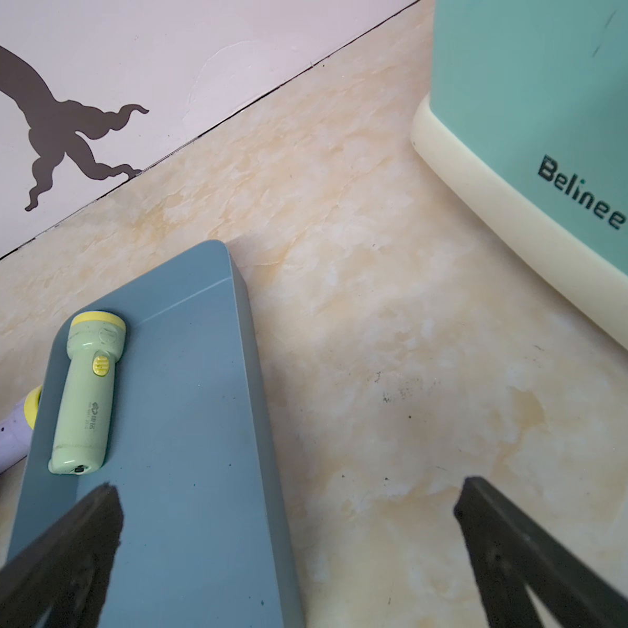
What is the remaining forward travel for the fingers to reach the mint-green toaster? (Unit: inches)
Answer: 3.4 inches
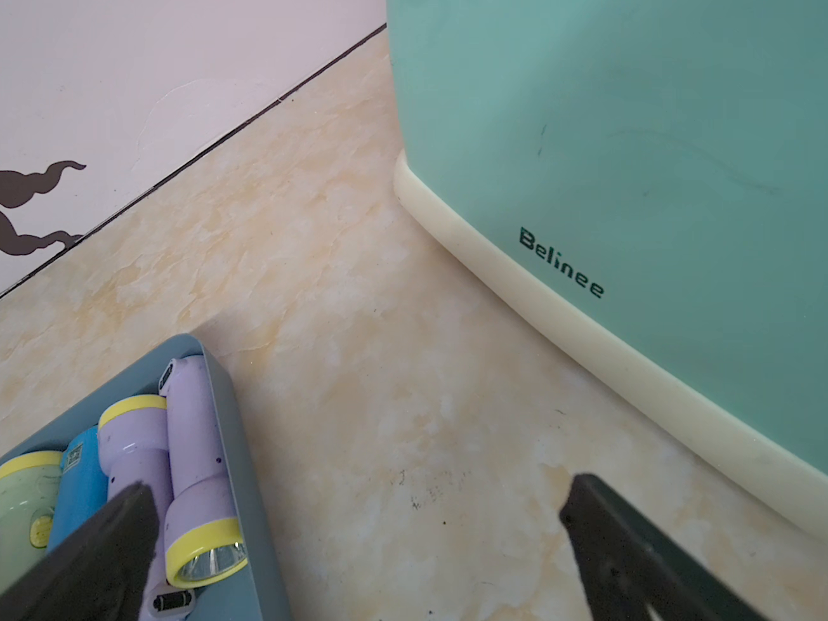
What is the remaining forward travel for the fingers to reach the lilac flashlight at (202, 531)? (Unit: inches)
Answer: 2.9 inches
